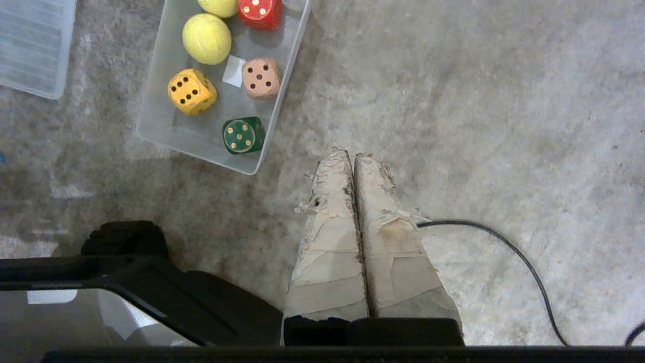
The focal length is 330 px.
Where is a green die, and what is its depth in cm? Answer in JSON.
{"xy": [243, 135], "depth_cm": 46.5}
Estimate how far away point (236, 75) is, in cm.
49.9
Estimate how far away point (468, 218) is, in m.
0.521
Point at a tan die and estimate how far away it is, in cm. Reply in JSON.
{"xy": [261, 77], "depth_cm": 45.7}
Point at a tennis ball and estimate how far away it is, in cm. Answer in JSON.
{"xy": [206, 37], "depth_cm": 44.1}
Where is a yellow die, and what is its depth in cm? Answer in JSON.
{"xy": [191, 91], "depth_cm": 45.8}
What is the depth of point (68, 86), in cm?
52.1
